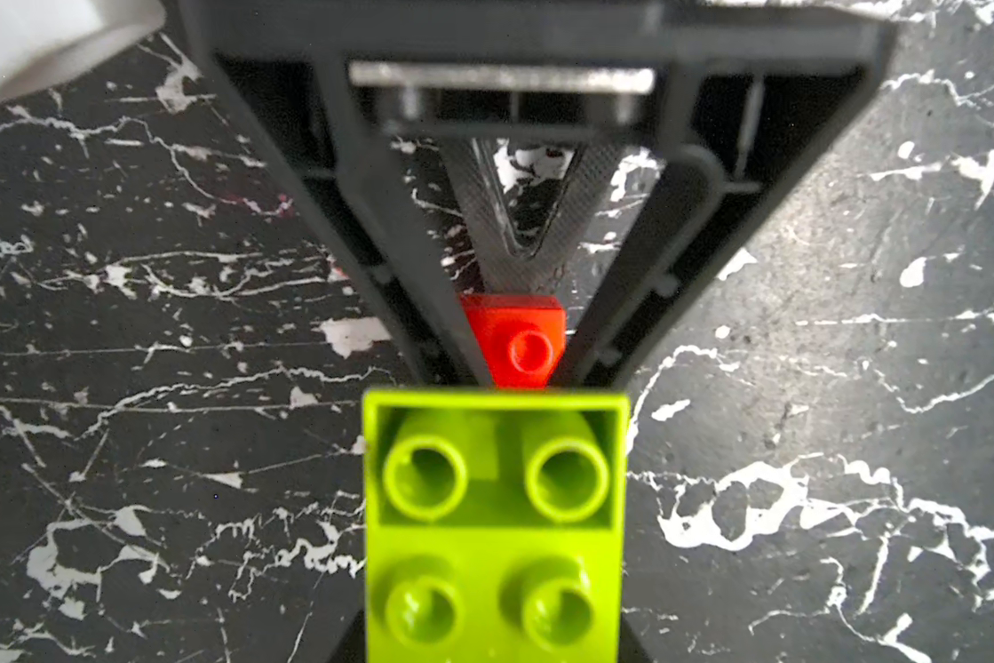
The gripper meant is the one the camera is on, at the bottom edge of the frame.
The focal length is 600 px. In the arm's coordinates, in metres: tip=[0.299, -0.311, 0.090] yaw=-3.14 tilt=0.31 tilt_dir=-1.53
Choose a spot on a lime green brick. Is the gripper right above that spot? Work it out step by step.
Lime green brick: at (492, 472)
Where the gripper would land: (493, 641)
Offset right in the image ≈ 0.000 m
Offset up in the image ≈ 0.030 m
Image right, in the arm's axes = (cos(yaw), sin(yaw)) = (cos(-3.14), sin(-3.14)) = (-1.000, -0.002)
Image up, in the arm's axes = (-sin(yaw), cos(yaw)) = (0.002, -1.000)
Move = offset right · image right + offset up · image up = 0.000 · (-1.000, -0.002) + 0.030 · (0.002, -1.000) = (0.000, -0.030) m
New position = tip + move = (0.299, -0.311) + (0.000, -0.030) = (0.299, -0.341) m
Distance to move = √(0.000² + (-0.030)²) = 0.030 m
Lined up (within 0.02 m)? 0.030 ≥ 0.02, so no
